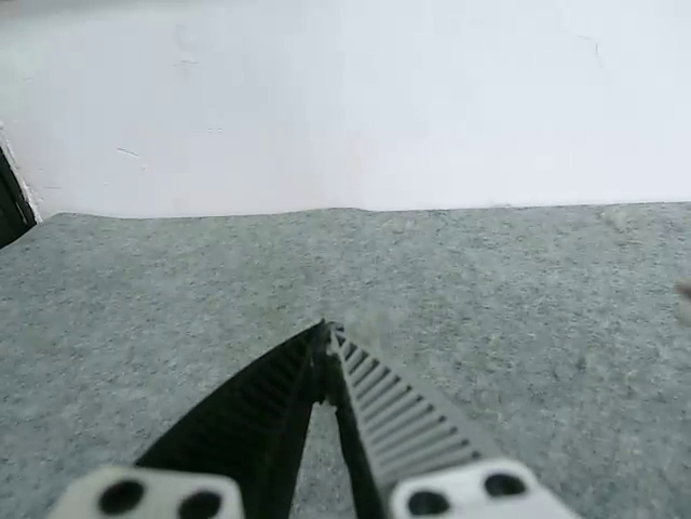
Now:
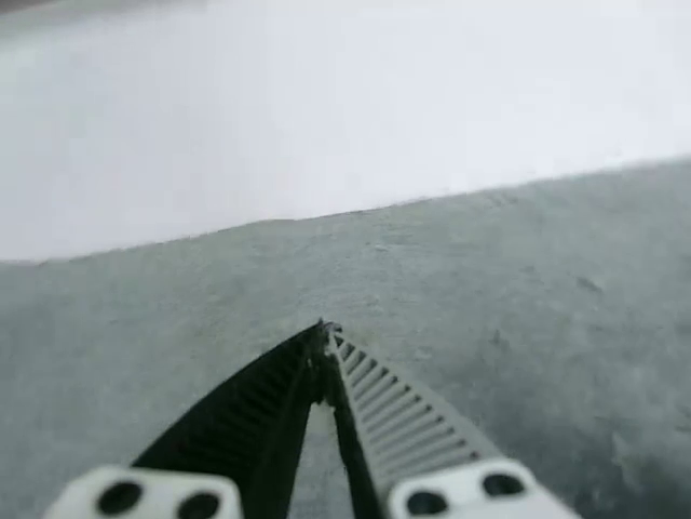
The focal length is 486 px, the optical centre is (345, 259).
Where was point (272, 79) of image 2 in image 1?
[371, 69]
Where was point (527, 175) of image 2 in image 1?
[624, 194]
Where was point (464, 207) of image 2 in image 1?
[552, 219]
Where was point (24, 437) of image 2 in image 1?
[104, 387]
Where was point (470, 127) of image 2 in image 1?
[570, 136]
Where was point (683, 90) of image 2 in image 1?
out of view
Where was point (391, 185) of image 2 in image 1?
[476, 188]
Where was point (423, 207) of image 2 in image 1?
[507, 214]
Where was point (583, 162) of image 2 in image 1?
[687, 187]
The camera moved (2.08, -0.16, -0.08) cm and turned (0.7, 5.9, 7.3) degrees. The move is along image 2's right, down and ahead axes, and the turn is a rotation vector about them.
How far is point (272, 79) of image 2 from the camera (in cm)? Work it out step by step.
In image 1: (371, 69)
Lens distortion: small
Without the rotation = (371, 69) rotated by (-0.7, -5.9, -7.3) degrees = (297, 77)
Disparity in x = 297 - 272 = 25 px
Pixels from centre = 297 - 345 = -48 px
Depth = (focal length * move right - pixels from centre * move ahead) / disparity = (486 * 2.08 - (-48) * (-0.08)) / 25 = (1010.88 - 3.84) / 25 = 1007.04 / 25 = 40.3 cm
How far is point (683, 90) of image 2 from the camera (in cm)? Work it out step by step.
In image 1: out of view, so can't triangulate
Depth ~ 39.8 cm
